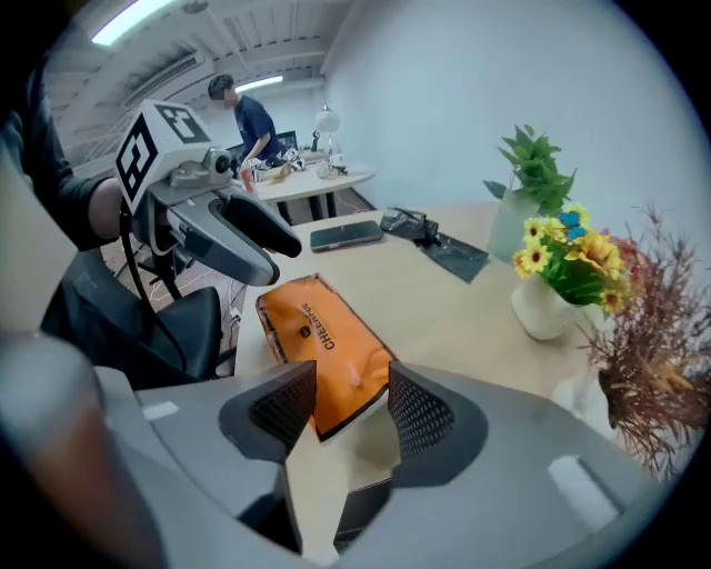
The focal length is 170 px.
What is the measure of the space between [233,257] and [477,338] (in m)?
0.283

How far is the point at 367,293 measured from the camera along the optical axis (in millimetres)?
262

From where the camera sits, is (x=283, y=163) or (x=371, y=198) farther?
(x=371, y=198)

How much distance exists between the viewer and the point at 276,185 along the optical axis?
2.844 feet

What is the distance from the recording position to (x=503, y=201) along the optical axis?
25.4 cm

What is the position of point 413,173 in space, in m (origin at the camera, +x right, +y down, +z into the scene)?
(0.481, -0.873, 1.187)

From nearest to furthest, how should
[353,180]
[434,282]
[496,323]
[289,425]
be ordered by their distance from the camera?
1. [289,425]
2. [496,323]
3. [434,282]
4. [353,180]

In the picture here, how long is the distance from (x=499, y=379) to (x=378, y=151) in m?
2.079

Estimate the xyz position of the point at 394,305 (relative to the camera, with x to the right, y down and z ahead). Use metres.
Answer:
(0.060, 0.035, 0.243)

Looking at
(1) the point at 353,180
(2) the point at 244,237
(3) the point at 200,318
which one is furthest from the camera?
(1) the point at 353,180

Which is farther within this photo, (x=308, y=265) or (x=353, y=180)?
(x=353, y=180)

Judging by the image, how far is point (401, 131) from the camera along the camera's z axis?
1.112 metres

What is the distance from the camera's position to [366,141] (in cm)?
171.9

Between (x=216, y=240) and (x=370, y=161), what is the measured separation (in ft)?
7.362

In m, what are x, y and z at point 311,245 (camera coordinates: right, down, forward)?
(-0.093, -0.078, 0.352)

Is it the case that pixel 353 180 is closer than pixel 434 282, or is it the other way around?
pixel 434 282

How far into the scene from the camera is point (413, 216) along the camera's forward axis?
1.089ft

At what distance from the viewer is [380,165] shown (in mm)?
1611

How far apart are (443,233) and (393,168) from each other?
144.7 cm

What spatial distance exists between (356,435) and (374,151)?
87.14 inches

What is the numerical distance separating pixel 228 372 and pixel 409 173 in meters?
1.971

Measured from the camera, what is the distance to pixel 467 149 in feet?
2.234

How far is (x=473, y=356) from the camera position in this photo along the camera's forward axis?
0.178m
